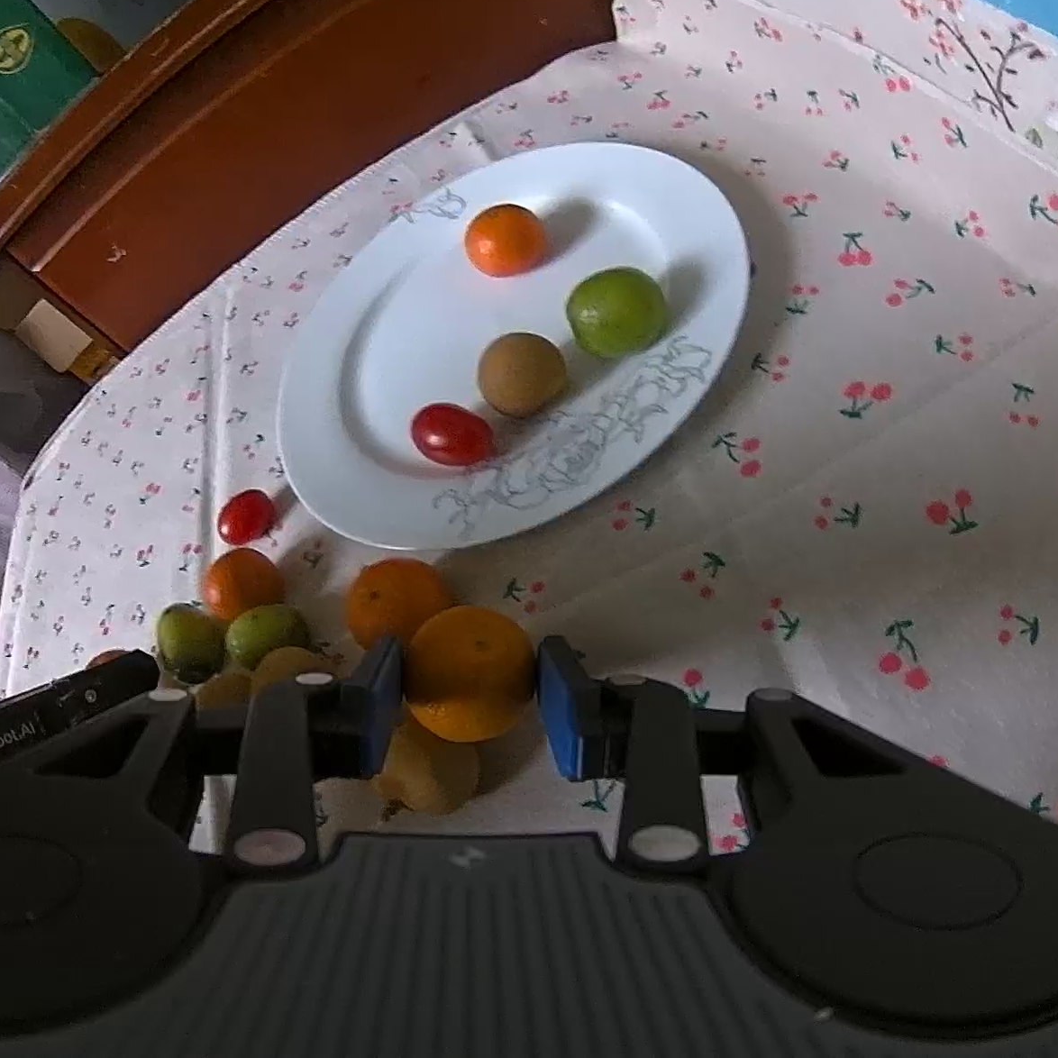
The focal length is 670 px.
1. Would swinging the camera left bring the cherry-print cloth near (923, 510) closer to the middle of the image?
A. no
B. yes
A.
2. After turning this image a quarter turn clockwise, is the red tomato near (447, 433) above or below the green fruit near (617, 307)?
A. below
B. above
B.
